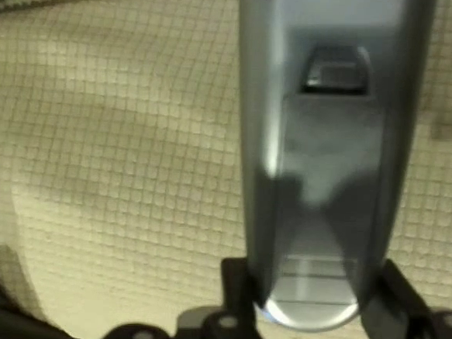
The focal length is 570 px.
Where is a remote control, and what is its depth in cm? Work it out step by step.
Position in the image: (332, 139)
Edge pixels: (242, 141), (411, 141)
Size in pixels = 411 - 242 = 169 px
Real size ≈ 3.7 cm
Distance = focal length * real size / size in pixels = 570 * 3.7 / 169 = 12.5 cm
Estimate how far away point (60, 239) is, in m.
0.32
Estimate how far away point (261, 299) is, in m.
0.15
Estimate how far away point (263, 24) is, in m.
0.11
